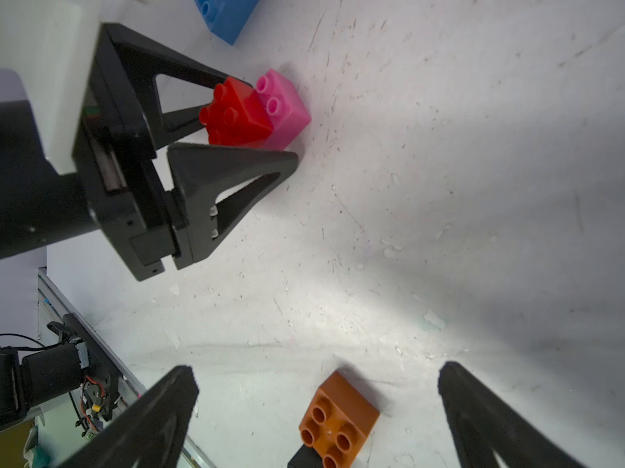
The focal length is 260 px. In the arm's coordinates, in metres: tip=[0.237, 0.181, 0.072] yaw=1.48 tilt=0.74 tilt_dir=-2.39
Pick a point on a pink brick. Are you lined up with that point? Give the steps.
Pink brick: pixel (275, 88)
Where the gripper would land if lowered vertically: (376, 328)
Gap right in the picture ≈ -0.056 m
Gap up in the picture ≈ 0.129 m
Picture right, in the arm's axes = (cos(yaw), sin(yaw)) = (cos(1.48), sin(1.48)) = (0.091, 0.996)
Picture up, in the arm's axes = (-sin(yaw), cos(yaw)) = (-0.996, 0.091)
Move = gap right × picture right + gap up × picture up = -0.056 × (0.091, 0.996) + 0.129 × (-0.996, 0.091) = (-0.134, -0.044) m
Goal = tip + move = (0.237, 0.181) + (-0.134, -0.044) = (0.103, 0.137) m
Distance to move = √((-0.134)² + (-0.044)²) = 0.141 m
Lined up (within 0.02 m)? 0.141 ≥ 0.02, so no
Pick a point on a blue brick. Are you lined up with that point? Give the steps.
Blue brick: pixel (225, 15)
Where the gripper would land if lowered vertically: (376, 328)
Gap right in the picture ≈ -0.105 m
Gap up in the picture ≈ 0.192 m
Picture right, in the arm's axes = (cos(yaw), sin(yaw)) = (cos(1.48), sin(1.48)) = (0.091, 0.996)
Picture up, in the arm's axes = (-sin(yaw), cos(yaw)) = (-0.996, 0.091)
Move = gap right × picture right + gap up × picture up = -0.105 × (0.091, 0.996) + 0.192 × (-0.996, 0.091) = (-0.201, -0.087) m
Goal = tip + move = (0.237, 0.181) + (-0.201, -0.087) = (0.036, 0.094) m
Distance to move = √((-0.201)² + (-0.087)²) = 0.219 m
Lined up (within 0.02 m)? 0.219 ≥ 0.02, so no
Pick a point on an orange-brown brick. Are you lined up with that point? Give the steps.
Orange-brown brick: pixel (340, 418)
Where the gripper would land if lowered vertically: (376, 328)
Gap right in the picture ≈ -0.012 m
Gap up in the picture ≈ -0.041 m
Picture right, in the arm's axes = (cos(yaw), sin(yaw)) = (cos(1.48), sin(1.48)) = (0.091, 0.996)
Picture up, in the arm's axes = (-sin(yaw), cos(yaw)) = (-0.996, 0.091)
Move = gap right × picture right + gap up × picture up = -0.012 × (0.091, 0.996) + (-0.041) × (-0.996, 0.091) = (0.040, -0.016) m
Goal = tip + move = (0.237, 0.181) + (0.040, -0.016) = (0.277, 0.165) m
Distance to move = √(0.040² + (-0.016)²) = 0.043 m
Lined up (within 0.02 m)? 0.043 ≥ 0.02, so no
